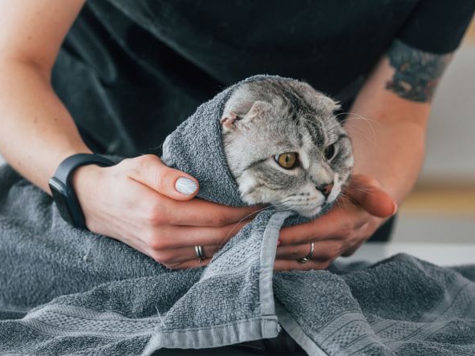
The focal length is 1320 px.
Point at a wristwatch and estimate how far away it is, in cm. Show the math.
Position in the image: (66, 187)
Edges: (64, 220), (83, 154)
Span in the image = sqrt((83 - 64)^2 + (220 - 154)^2) = 69 px
Physical span: about 6.3 cm
Distance = focal length * physical span / span in the image = 1320 * 6.3 / 69 = 120.5 cm
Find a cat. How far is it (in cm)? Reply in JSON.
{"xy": [254, 143], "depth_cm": 116.0}
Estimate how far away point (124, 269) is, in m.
1.21
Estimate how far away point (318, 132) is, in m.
1.21
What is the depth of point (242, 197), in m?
1.17
